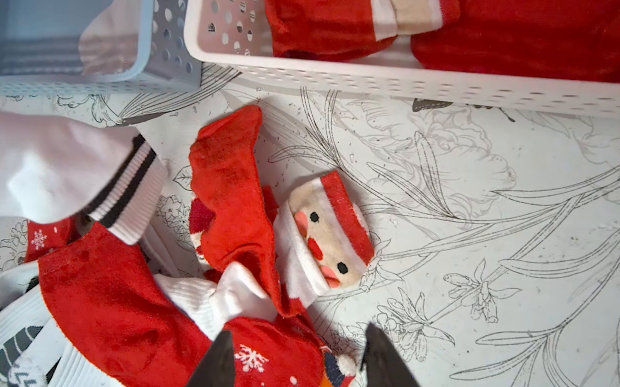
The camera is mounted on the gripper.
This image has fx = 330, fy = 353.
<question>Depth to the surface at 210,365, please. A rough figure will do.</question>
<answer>Approximately 0.08 m</answer>
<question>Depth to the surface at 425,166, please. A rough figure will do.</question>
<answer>Approximately 0.25 m</answer>
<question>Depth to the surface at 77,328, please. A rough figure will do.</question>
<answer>Approximately 0.27 m</answer>
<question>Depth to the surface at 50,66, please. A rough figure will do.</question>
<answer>Approximately 0.35 m</answer>
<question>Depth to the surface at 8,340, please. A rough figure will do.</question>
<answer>Approximately 0.31 m</answer>
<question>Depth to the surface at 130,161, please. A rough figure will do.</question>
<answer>Approximately 0.22 m</answer>
